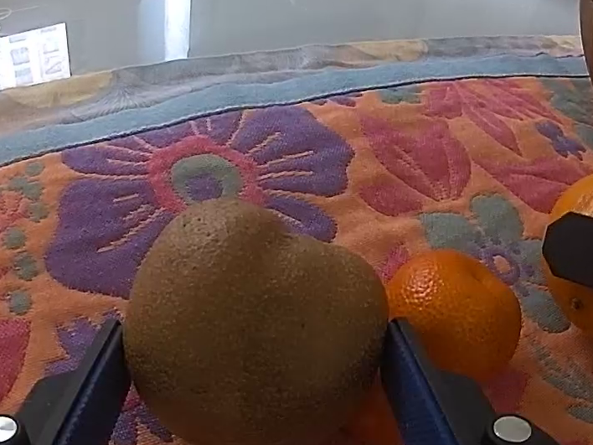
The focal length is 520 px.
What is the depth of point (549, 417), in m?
0.132
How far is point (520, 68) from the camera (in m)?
0.281
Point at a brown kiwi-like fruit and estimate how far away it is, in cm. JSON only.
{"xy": [255, 327], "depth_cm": 9.9}
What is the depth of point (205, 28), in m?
0.295
